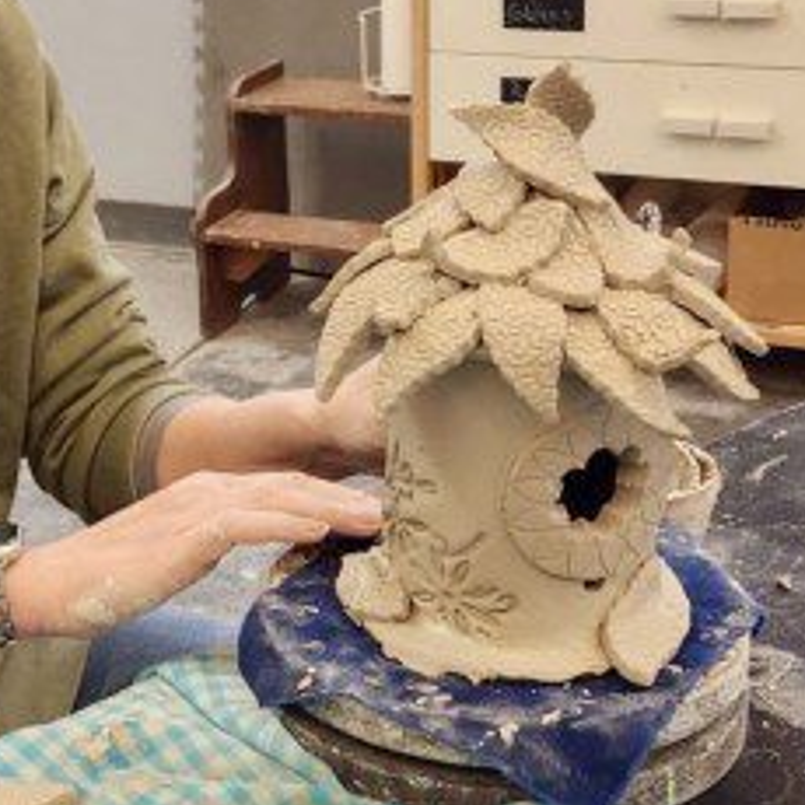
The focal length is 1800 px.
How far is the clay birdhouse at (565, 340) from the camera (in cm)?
96.6
